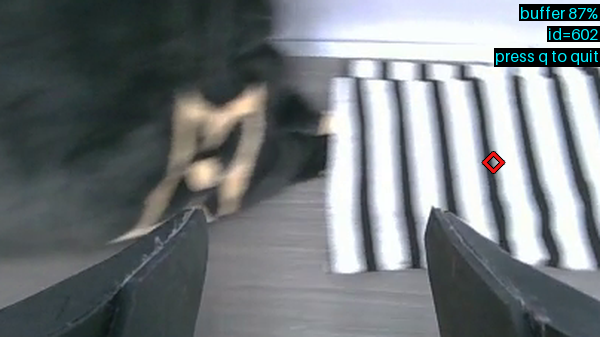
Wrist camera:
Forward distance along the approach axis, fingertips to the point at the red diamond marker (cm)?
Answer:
about 24.5 cm
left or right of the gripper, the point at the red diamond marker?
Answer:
right
